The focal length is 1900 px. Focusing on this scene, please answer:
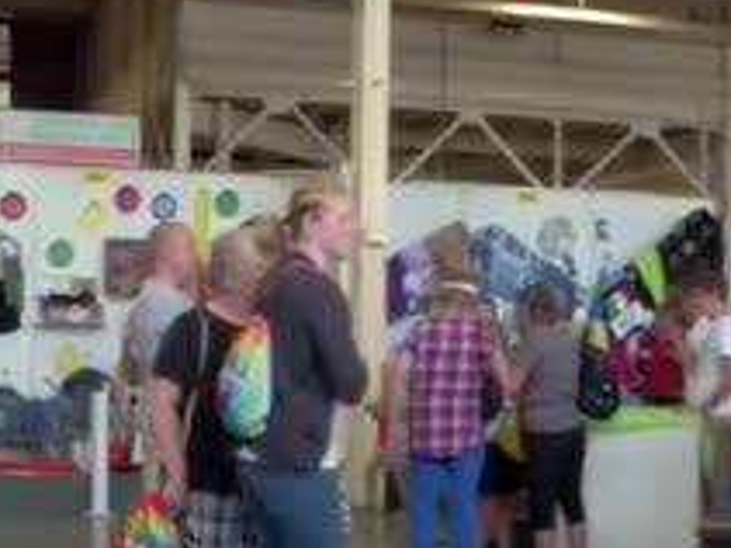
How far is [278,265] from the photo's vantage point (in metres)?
4.82

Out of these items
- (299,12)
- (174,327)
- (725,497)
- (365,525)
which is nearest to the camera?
(174,327)

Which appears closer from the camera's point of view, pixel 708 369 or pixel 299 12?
pixel 708 369

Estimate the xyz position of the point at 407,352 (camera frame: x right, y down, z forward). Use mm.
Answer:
(172, 320, 7838)

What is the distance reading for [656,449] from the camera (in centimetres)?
893

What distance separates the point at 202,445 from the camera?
4868mm

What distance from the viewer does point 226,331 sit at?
4.96m

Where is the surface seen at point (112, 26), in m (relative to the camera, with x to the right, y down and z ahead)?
(-2.63, -2.60, 20.48)

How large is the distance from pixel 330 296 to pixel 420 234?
8012 millimetres

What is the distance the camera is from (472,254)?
1252 centimetres

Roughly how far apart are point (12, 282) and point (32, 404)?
2.60 ft

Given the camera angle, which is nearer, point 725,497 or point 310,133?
point 725,497

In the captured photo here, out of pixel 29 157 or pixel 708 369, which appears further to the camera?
pixel 29 157

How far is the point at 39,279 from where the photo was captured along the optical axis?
41.3 feet

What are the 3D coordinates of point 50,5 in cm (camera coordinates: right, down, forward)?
(-350, -300, 2195)

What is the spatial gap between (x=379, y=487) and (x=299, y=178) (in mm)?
2183

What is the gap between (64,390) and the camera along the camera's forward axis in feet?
41.1

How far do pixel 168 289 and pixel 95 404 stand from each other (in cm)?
557

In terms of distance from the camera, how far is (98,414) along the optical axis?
40.0 ft

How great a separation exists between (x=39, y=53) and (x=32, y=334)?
408 inches

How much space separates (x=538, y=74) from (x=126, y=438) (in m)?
6.93

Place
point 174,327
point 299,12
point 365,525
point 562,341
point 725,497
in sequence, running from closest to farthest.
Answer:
point 174,327 → point 725,497 → point 562,341 → point 365,525 → point 299,12

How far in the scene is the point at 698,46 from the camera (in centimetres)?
1838
